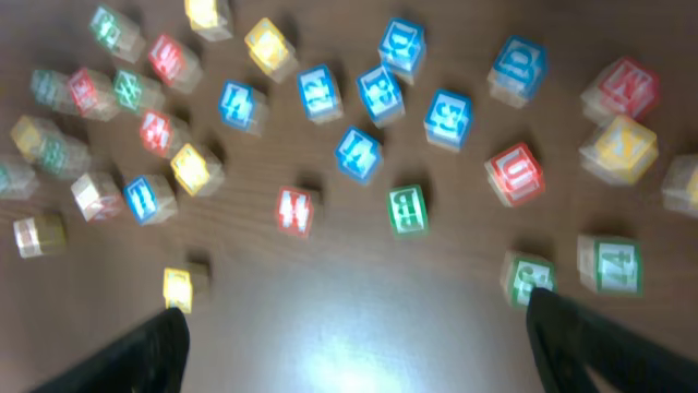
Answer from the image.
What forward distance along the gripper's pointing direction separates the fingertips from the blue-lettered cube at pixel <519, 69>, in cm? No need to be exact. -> 22 centimetres
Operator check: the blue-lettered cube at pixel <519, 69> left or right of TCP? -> Right
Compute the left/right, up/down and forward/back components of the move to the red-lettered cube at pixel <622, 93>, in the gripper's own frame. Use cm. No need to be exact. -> Right: 20 centimetres, up: 3 centimetres, forward: 20 centimetres
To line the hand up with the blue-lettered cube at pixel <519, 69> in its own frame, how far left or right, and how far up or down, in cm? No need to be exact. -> Right: 13 centimetres, up: 5 centimetres
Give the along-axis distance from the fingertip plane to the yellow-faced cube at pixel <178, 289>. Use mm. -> 206 millimetres
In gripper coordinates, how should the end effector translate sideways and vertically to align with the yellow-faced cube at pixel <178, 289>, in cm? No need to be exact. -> Left: 17 centimetres, down: 16 centimetres
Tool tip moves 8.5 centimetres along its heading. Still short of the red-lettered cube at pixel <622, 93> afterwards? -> Yes
